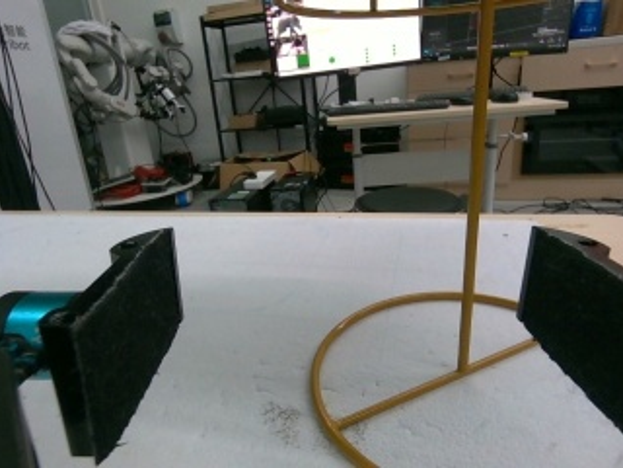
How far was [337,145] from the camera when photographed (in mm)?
2956

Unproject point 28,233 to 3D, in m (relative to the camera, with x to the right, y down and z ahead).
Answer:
(-0.353, -0.001, 0.519)

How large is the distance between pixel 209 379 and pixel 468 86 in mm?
2514

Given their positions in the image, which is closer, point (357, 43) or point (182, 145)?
point (357, 43)

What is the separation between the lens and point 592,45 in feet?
6.919

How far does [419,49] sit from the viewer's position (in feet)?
5.556

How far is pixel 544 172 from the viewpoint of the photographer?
246.4cm

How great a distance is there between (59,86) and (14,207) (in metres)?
1.004

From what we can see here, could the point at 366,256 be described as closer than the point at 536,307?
No

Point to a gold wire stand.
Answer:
(472, 242)

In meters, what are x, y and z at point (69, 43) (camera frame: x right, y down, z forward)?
(-1.284, -1.007, 2.206)

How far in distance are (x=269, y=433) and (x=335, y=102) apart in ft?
10.612

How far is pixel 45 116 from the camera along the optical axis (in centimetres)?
186.9

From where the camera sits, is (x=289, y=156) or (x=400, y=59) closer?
(x=400, y=59)

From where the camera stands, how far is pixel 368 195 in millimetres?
1362

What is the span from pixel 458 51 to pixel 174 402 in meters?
1.855

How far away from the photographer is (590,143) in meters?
2.376

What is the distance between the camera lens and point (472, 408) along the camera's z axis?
197mm
